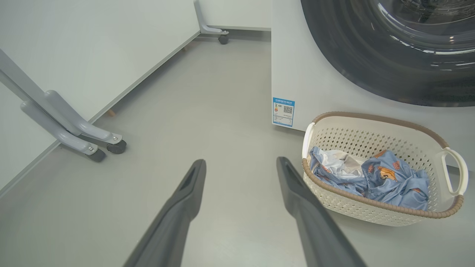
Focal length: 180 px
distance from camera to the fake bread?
not in this picture
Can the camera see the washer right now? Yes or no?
yes
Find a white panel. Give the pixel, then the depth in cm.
(93, 44), 65.0 cm
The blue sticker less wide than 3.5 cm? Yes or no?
no
